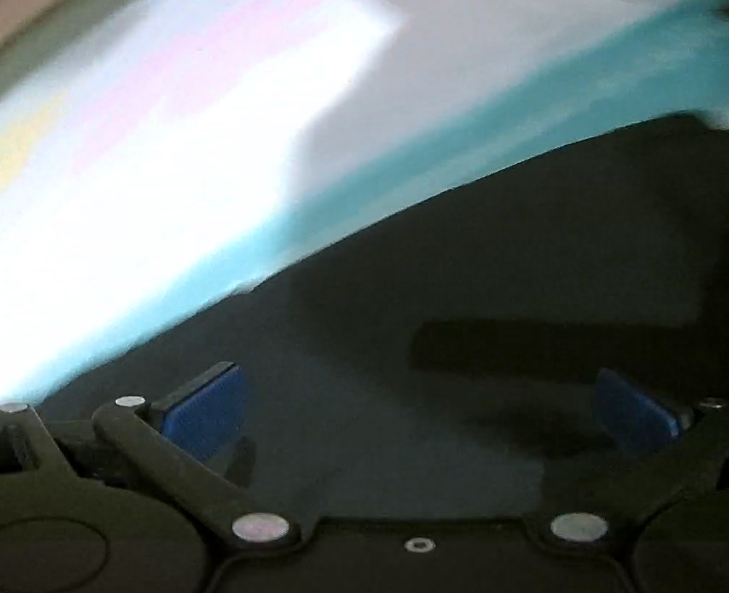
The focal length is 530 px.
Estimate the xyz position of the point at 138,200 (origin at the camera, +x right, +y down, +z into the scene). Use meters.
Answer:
(-0.162, -0.065, 0.359)

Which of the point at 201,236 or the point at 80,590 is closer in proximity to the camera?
the point at 80,590

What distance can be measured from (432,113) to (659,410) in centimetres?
23.9

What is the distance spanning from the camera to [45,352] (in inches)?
12.01

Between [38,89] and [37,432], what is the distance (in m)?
0.819

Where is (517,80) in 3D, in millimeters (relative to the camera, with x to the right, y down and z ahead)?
(86, -123, 286)

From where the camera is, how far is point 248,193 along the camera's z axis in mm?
312

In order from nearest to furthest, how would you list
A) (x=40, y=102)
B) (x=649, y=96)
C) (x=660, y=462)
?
(x=660, y=462) < (x=649, y=96) < (x=40, y=102)

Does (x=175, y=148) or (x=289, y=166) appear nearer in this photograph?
(x=289, y=166)

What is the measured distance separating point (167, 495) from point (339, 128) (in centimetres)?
28.0

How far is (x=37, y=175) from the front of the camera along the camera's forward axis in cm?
47.8

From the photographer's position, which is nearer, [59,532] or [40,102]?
[59,532]

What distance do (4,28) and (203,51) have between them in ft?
2.918

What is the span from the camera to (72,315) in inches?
12.38

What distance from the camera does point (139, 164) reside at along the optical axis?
0.389m

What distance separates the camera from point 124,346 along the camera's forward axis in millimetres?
278

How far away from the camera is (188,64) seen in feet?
1.551

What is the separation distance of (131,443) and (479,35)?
0.335m

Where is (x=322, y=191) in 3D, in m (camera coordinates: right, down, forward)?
(-0.023, -0.056, 0.288)

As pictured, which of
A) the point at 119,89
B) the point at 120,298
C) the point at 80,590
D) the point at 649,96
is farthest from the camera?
the point at 119,89

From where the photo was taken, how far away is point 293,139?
32.7 centimetres

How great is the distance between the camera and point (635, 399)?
10.1cm

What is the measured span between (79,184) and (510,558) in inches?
18.25
